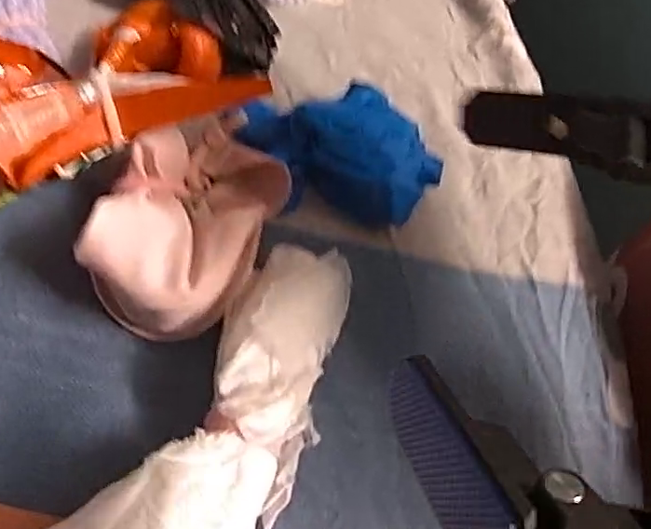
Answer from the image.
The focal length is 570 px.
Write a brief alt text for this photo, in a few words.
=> Gripper above assorted crumpled items
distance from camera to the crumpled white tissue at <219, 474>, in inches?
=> Somewhere near 5.9 in.
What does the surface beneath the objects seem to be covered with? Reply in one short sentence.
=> It seems to be covered with fabric.
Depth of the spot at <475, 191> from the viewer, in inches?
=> Around 12.3 in.
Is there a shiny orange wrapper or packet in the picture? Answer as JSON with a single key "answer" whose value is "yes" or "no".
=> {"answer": "yes"}
